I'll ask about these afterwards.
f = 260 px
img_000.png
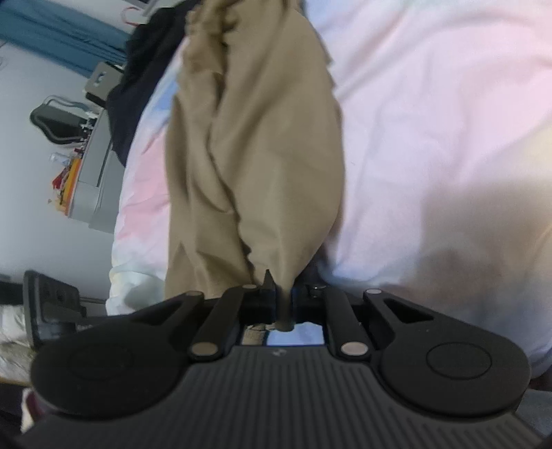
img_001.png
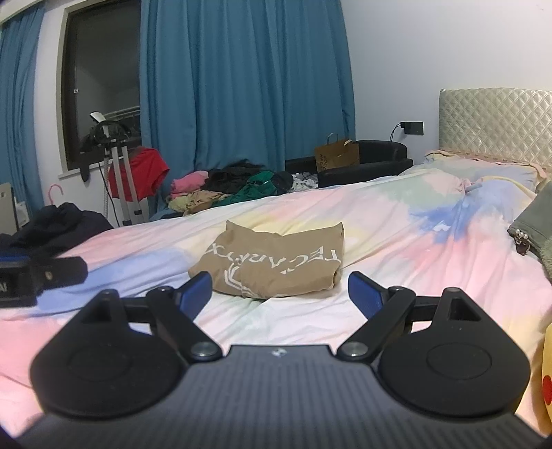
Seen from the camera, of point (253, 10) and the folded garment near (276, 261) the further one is point (253, 10).
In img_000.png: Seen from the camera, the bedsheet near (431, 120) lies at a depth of 12.8 cm.
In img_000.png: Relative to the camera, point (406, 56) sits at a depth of 14.5 cm.
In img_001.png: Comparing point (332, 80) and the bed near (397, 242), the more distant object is point (332, 80).
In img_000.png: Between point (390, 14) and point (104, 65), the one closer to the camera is point (390, 14).
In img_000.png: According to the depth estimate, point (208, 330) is 6.5 cm from the camera.
